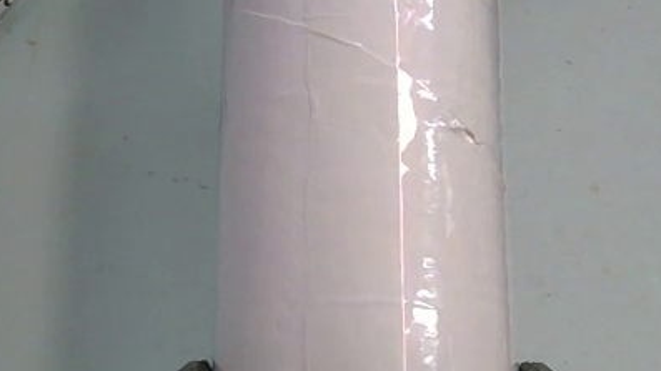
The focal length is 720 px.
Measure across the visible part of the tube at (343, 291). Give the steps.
Real size ≈ 5.3 cm
Opposite edges: (220, 298), (507, 283)
Size in pixels = √((507 − 220)² + (298 − 283)²) = 287 px
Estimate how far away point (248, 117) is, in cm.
13.3
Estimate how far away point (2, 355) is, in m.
0.352
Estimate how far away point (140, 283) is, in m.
0.357
